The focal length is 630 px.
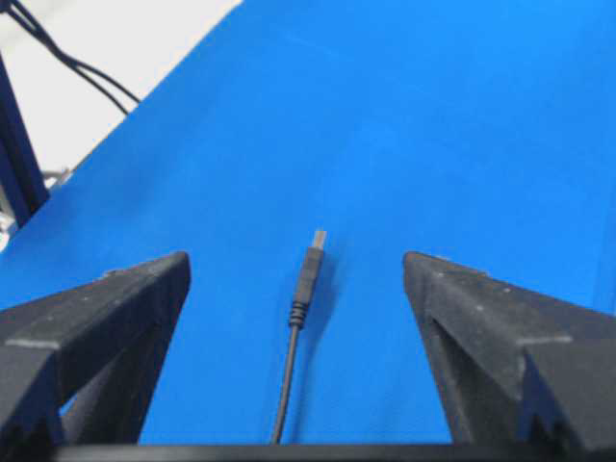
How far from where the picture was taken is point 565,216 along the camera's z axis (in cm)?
31.1

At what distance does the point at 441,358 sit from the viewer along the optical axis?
0.441 feet

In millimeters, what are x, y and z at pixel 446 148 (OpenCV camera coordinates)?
(74, -48, 328)

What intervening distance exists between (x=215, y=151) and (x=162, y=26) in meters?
0.12

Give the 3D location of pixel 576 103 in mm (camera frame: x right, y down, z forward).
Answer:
(156, -78, 359)

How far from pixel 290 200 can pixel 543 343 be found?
21.5 centimetres

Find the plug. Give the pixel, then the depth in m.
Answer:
(311, 266), 0.262 m

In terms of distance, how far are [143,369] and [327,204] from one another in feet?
0.59

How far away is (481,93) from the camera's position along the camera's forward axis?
1.165ft

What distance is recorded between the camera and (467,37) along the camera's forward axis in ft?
1.24

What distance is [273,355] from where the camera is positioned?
0.25 m

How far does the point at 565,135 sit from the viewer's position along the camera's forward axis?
13.54 inches

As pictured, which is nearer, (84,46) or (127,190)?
(127,190)

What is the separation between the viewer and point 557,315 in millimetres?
97

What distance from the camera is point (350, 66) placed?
0.35 metres

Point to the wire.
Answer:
(289,365)

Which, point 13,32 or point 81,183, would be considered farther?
point 13,32

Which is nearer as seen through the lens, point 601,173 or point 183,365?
point 183,365

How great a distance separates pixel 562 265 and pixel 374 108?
0.415 feet
